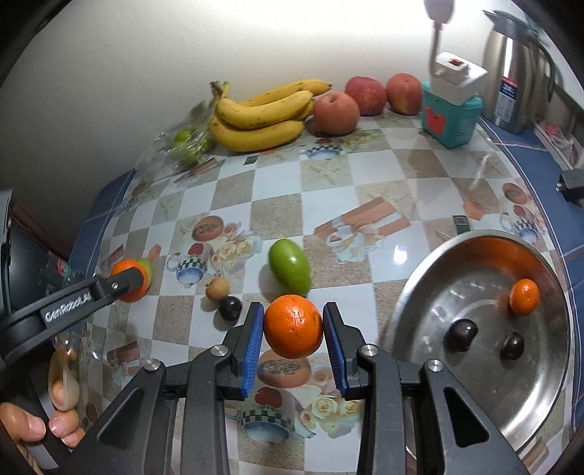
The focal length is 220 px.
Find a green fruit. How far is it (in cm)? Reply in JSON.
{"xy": [289, 266], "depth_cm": 19.8}
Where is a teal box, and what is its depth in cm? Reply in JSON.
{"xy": [450, 117], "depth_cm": 20.6}
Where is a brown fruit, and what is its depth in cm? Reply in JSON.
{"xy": [217, 289], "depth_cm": 22.0}
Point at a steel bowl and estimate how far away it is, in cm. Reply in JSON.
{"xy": [431, 263], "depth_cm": 16.2}
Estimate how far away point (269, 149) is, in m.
0.341
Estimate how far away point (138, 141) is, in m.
0.447
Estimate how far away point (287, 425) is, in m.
0.159
